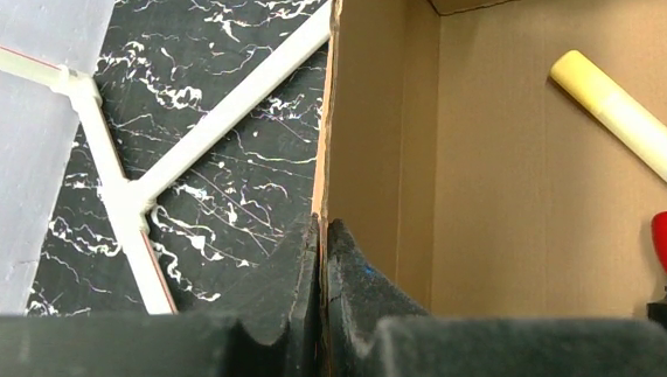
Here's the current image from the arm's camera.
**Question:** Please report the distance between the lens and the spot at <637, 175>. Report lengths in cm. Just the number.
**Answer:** 32.3

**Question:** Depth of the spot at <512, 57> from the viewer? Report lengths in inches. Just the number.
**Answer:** 14.6

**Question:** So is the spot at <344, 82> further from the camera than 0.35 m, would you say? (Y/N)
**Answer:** N

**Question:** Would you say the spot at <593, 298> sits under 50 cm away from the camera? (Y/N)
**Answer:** Y

